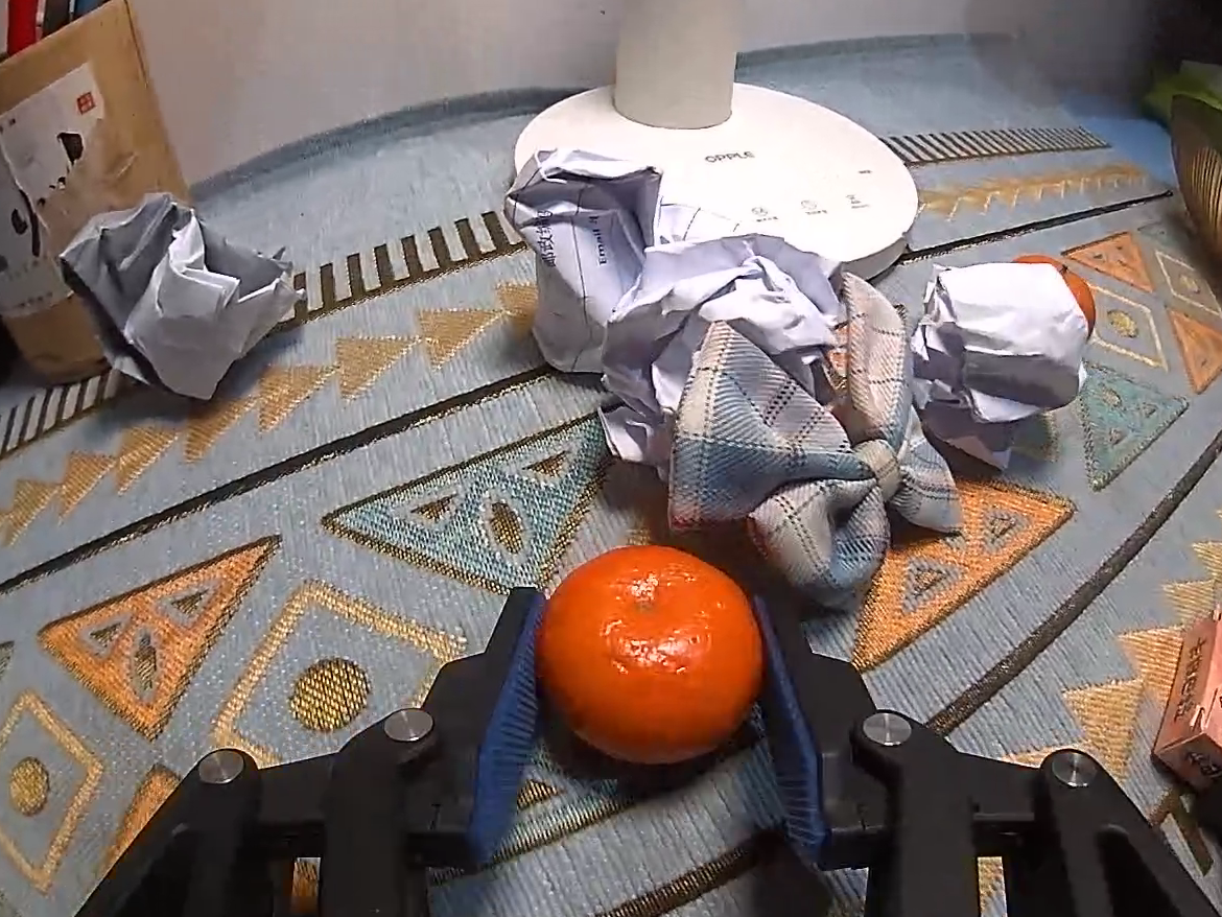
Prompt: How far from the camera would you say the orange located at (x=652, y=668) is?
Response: The orange located at (x=652, y=668) appears at a camera distance of 9.5 centimeters.

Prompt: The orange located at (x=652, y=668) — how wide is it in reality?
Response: To grasp the orange located at (x=652, y=668), the gripper must open about 3.9 centimeters.

